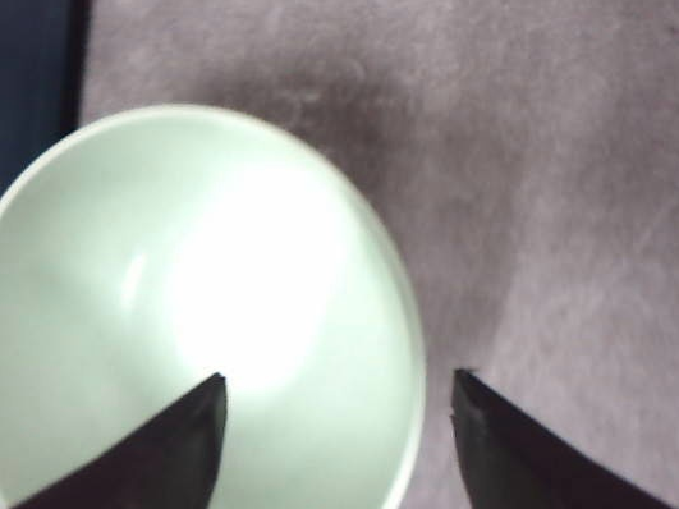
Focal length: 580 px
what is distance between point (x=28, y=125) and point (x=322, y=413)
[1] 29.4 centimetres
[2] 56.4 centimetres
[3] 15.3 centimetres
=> 3
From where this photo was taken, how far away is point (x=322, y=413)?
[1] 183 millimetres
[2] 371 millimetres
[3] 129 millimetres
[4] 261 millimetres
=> 1
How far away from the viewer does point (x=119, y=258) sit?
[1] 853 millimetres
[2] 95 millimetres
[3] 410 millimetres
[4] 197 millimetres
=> 4
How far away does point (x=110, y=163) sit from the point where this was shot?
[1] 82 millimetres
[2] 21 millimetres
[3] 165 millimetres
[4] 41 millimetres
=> 3
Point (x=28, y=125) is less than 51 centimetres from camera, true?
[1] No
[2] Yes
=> 2
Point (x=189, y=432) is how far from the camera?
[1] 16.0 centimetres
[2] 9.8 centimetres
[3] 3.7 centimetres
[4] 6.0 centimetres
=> 2
